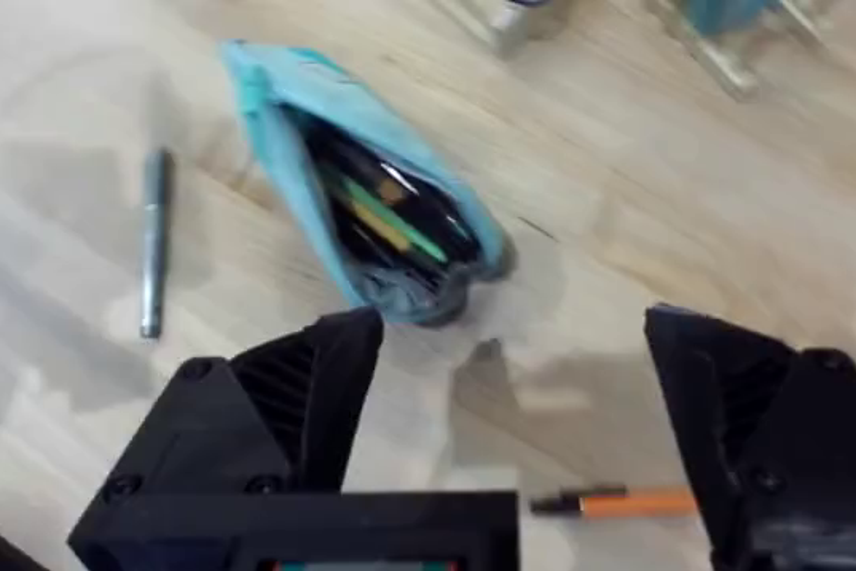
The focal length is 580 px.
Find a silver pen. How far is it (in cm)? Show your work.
Location: (160, 160)
Opposite edges: (150, 337), (160, 149)
Span in the image = sqrt((160 - 150)^2 + (337 - 149)^2) = 188 px
Physical span: about 14.0 cm
Depth = focal length * physical span / span in the image = 580 * 14.0 / 188 = 43.2 cm
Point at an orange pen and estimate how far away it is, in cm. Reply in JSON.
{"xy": [606, 501], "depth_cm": 37.6}
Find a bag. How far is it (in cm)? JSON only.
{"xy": [404, 233], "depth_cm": 38.3}
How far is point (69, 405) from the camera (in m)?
0.42
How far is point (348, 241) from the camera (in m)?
0.39
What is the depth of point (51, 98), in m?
0.46
